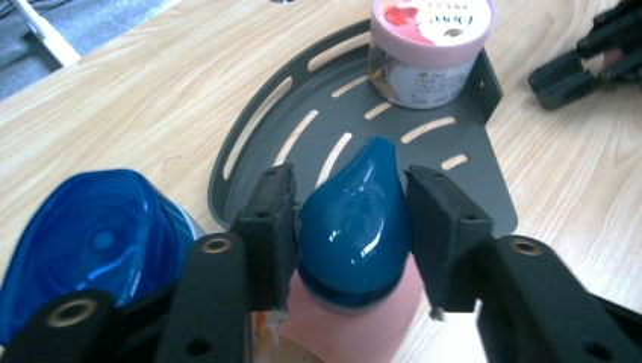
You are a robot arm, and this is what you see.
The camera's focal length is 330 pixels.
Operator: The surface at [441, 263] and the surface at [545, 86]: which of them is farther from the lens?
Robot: the surface at [545, 86]
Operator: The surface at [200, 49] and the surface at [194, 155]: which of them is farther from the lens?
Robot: the surface at [200, 49]
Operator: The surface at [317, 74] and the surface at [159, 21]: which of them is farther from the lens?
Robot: the surface at [159, 21]
